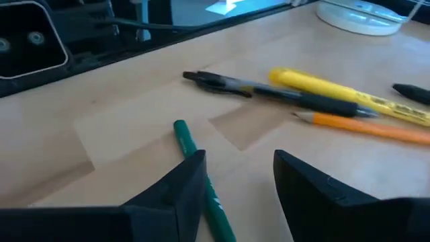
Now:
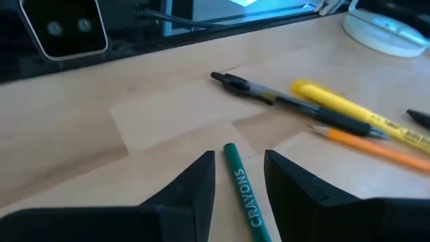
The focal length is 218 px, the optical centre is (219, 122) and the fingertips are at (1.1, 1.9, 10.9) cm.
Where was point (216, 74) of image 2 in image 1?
[188, 74]
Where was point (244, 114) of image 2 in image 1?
[222, 110]
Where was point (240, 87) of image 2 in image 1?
[216, 83]
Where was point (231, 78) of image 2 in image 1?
[205, 76]
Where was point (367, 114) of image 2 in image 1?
[352, 94]
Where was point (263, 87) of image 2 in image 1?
[239, 80]
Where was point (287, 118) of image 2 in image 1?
[268, 108]
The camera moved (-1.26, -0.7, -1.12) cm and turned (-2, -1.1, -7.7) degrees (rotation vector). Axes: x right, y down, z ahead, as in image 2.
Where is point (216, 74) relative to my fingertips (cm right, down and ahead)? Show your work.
Match in image 1: (188, 74)
Lens distortion: small
Corrected for the turn = (188, 74) rotated by (2, 1.1, 7.7) degrees = (199, 63)
Shift in x = 199 - 216 = -17 px
Pixels from centre = 199 - 219 = -20 px
Depth = (focal length * move right - pixels from centre * move ahead) / shift = (218 * (-1.26) - (-20) * (-1.12)) / (-17) = (-274.68 - 22.4) / (-17) = -297.08 / (-17) = 17.5 cm
Right of the camera = (x - centre x) * depth / focal length = (216 - 219) * 17.5 / 218 = -0.2 cm
Down from the camera = (y - centre y) * depth / focal length = (74 - 122) * 17.5 / 218 = -3.9 cm
From the fingertips = (right, down, depth) - fingertips = (-0.2, -3.9, 17.5) - (1.1, 1.9, 10.9) = (-1.3, -5.8, 6.6) cm
Between the fingers? no
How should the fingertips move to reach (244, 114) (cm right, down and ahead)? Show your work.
Match in image 1: (222, 110)
Lens distortion: small
Corrected for the turn = (222, 110) rotated by (2, 1.1, 7.7) degrees = (228, 103)
Shift in x = 228 - 244 = -16 px
Pixels from centre = 228 - 219 = 9 px
Depth = (focal length * move right - pixels from centre * move ahead) / shift = (218 * (-1.26) - 9 * (-1.12)) / (-16) = (-274.68 - (-10.08)) / (-16) = -264.6 / (-16) = 16.5 cm
Right of the camera = (x - centre x) * depth / focal length = (244 - 219) * 16.5 / 218 = 1.9 cm
Down from the camera = (y - centre y) * depth / focal length = (114 - 122) * 16.5 / 218 = -0.6 cm
From the fingertips = (right, down, depth) - fingertips = (1.9, -0.6, 16.5) - (1.1, 1.9, 10.9) = (0.8, -2.5, 5.6) cm
Between the fingers? no
